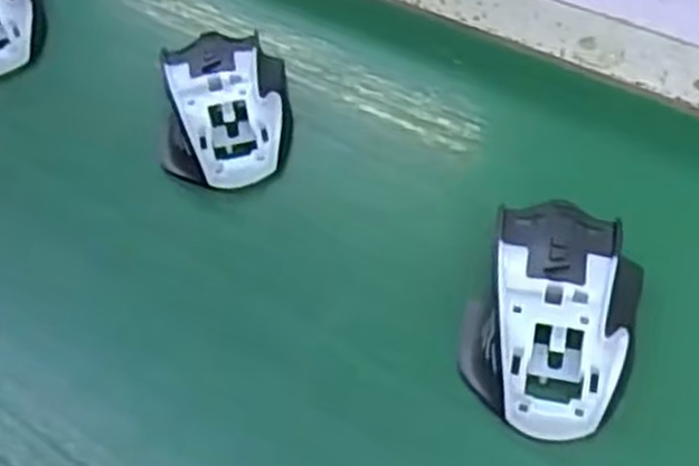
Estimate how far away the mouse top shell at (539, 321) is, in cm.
40.3
